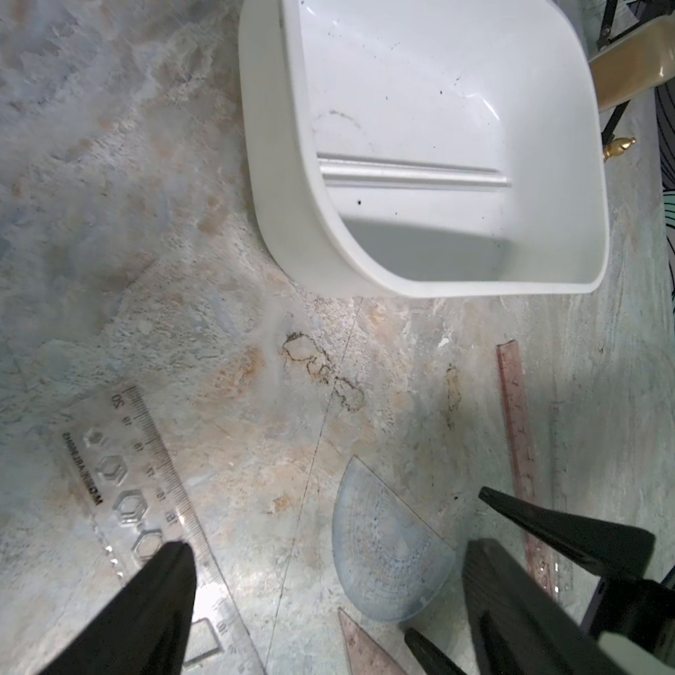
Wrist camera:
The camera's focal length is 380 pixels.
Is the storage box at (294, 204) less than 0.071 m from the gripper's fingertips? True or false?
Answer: false
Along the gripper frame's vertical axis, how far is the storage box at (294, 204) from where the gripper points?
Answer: up by 0.069 m
